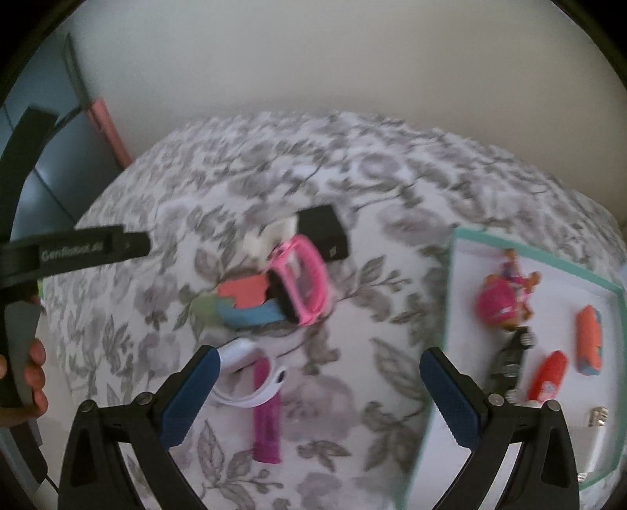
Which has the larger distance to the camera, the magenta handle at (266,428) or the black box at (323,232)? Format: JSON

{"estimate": "black box"}

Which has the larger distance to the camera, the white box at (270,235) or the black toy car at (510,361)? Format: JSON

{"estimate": "white box"}

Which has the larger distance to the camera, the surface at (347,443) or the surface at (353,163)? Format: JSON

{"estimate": "surface at (353,163)"}

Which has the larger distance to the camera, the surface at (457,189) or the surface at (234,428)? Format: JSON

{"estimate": "surface at (457,189)"}

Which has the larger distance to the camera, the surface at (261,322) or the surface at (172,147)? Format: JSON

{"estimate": "surface at (172,147)"}

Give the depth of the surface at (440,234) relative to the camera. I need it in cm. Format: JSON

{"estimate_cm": 22.0}

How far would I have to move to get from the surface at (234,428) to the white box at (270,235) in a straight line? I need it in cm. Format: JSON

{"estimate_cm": 16.9}

